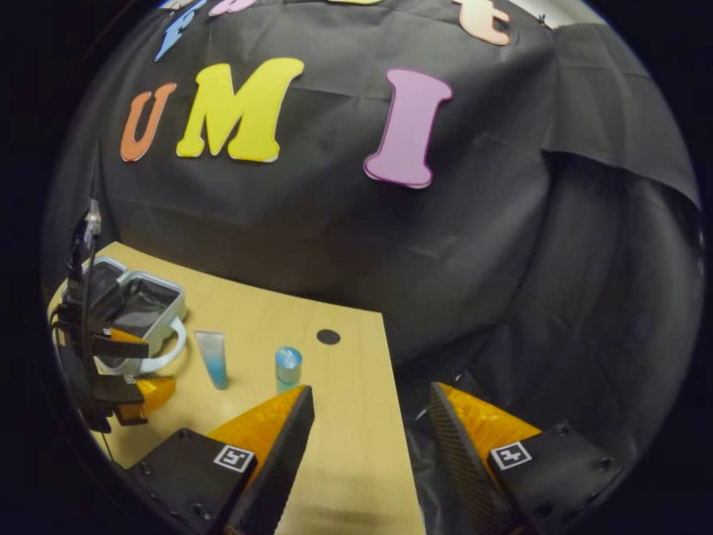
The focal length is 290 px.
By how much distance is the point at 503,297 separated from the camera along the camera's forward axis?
33.99 inches

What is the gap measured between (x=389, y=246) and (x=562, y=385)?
0.691m

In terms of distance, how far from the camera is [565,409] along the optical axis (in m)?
0.551

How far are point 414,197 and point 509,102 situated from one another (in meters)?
0.464

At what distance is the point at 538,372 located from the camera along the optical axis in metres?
0.687

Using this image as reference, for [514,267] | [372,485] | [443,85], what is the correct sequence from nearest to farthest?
1. [372,485]
2. [443,85]
3. [514,267]

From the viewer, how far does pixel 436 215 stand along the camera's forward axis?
747 millimetres

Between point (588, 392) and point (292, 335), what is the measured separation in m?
0.815

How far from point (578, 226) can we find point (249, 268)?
0.969 m

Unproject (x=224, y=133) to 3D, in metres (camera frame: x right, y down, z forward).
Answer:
(-0.357, -0.416, 0.637)

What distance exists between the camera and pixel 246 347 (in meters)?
0.579

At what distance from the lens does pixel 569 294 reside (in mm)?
650

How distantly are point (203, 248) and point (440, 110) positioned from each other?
0.788m

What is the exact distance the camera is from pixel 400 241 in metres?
0.773

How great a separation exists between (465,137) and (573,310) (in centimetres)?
61.8

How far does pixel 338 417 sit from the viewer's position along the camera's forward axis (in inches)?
18.13

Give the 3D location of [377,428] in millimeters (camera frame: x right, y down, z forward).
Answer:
(37, 339, 454)

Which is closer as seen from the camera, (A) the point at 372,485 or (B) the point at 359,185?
(A) the point at 372,485

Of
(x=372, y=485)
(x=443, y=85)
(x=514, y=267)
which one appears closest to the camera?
(x=372, y=485)

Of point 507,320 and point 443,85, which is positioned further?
point 507,320

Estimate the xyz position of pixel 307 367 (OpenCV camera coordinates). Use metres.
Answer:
(-0.107, 0.240, 0.571)

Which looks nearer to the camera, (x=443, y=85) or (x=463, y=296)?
(x=443, y=85)

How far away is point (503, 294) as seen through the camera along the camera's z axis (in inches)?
33.78
